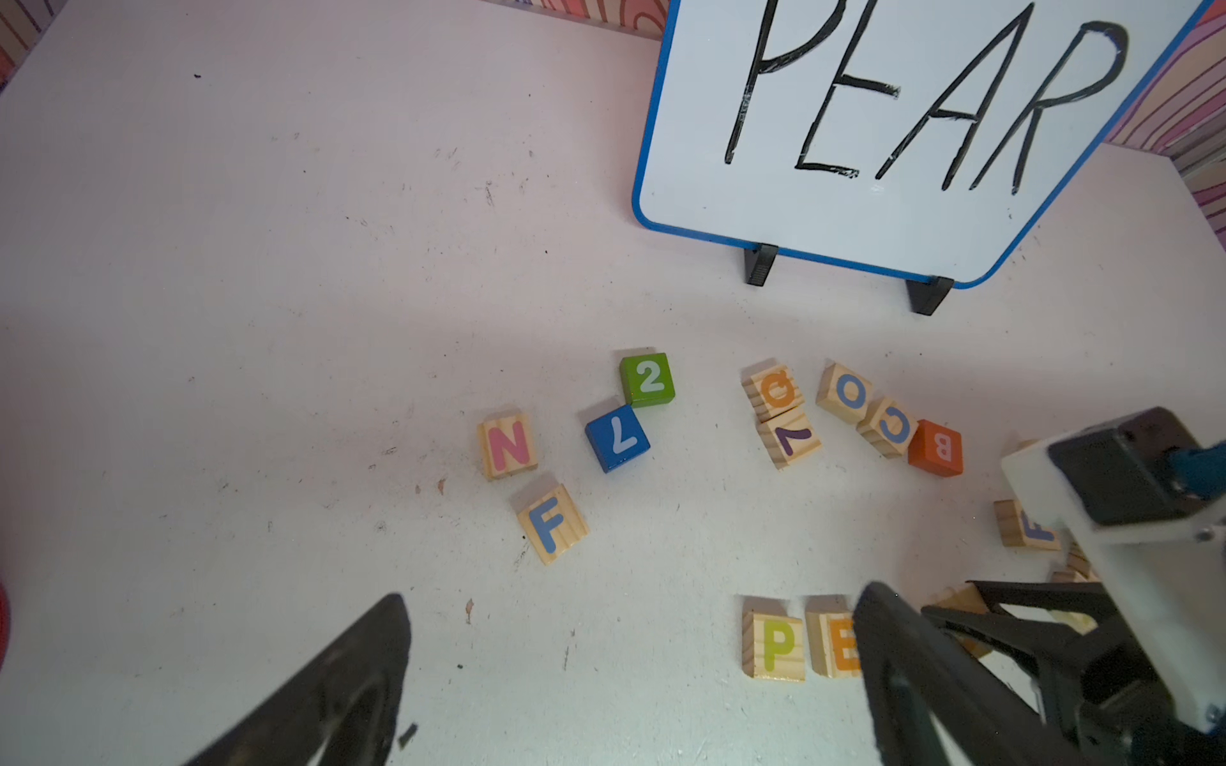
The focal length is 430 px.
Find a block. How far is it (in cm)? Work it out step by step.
Pixel: (772, 636)
Edge pixels: (742, 646), (803, 646)
Size in the image = 803 - 742 = 61 px
Physical size ≈ 3.4 cm
Distance from the camera = focal length * physical size / size in the image = 430 * 3.4 / 61 = 24.0 cm
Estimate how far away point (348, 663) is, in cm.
7.7
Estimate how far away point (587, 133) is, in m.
0.36
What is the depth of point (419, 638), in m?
0.21
